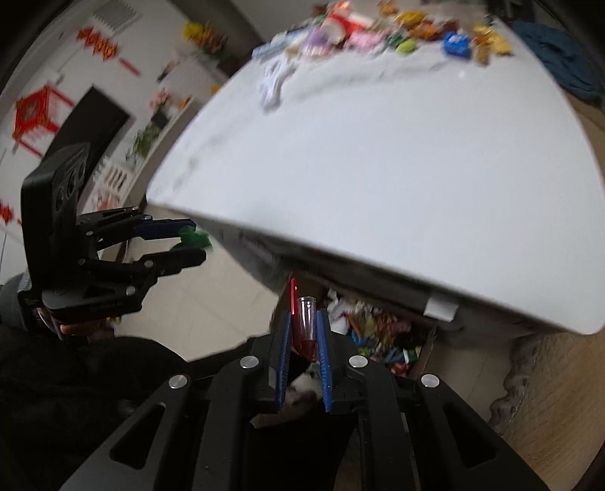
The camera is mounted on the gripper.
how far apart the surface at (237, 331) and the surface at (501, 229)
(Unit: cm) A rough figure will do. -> Going straight from the surface at (237, 331) to the surface at (501, 229) covers 110 cm.
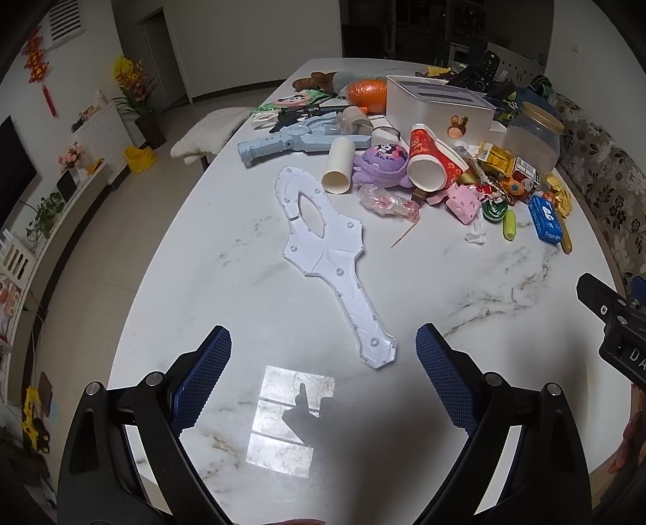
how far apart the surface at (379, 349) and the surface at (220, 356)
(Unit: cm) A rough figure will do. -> Going straight from the surface at (379, 349) to the surface at (220, 356) covers 15 cm.
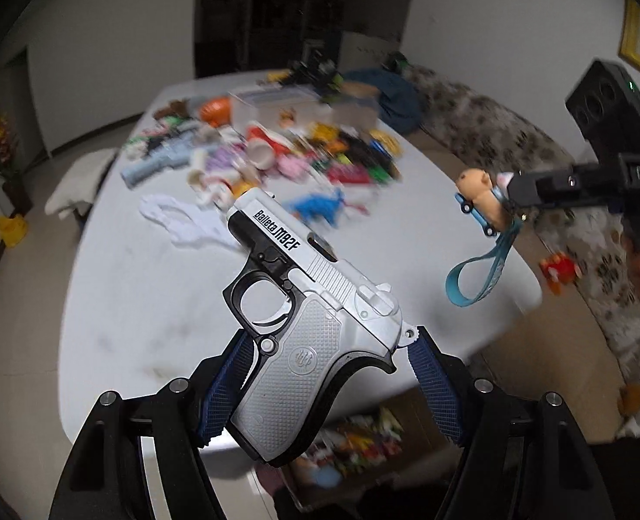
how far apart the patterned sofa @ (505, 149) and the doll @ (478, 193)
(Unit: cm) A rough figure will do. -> Going straight from the patterned sofa @ (505, 149) to the doll @ (478, 193) covers 148 cm.
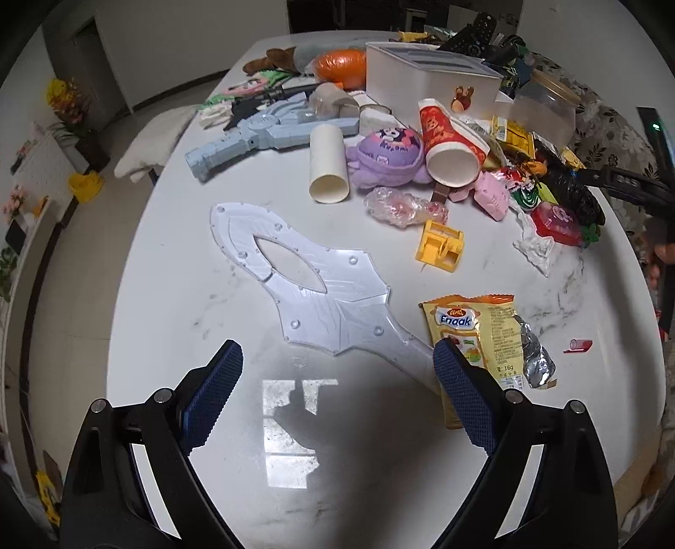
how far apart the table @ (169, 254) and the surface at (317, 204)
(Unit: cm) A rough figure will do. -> Going straight from the table @ (169, 254) to the surface at (317, 204) covers 17 cm.
